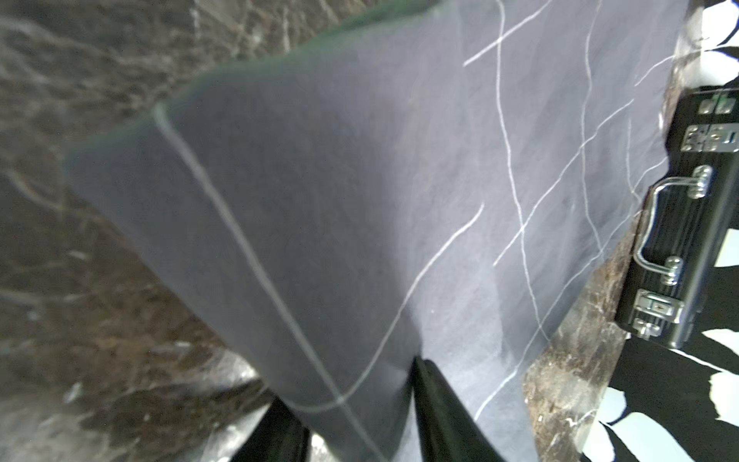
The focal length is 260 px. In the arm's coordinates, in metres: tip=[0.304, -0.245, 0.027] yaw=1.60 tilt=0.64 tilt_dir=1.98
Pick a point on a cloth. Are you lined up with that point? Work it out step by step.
Cloth: at (486, 116)
Where the gripper would land, going straight down: (365, 372)
Offset right in the image ≈ 0.045 m
Offset up in the image ≈ 0.085 m
Image right, in the arm's axes = (cos(yaw), sin(yaw)) = (cos(1.60), sin(1.60)) = (-0.029, 1.000)
Image up, in the arm's axes = (-sin(yaw), cos(yaw)) = (-1.000, -0.029)
Move = offset right * image right + offset up * image up = 0.045 * (-0.029, 1.000) + 0.085 * (-1.000, -0.029) = (-0.086, 0.043) m
New position = tip + move = (0.304, -0.245) + (-0.086, 0.043) = (0.218, -0.202) m
Length of the move = sqrt((-0.086)^2 + 0.043^2) = 0.096 m
Lined up (within 0.02 m)? 0.096 >= 0.02, so no
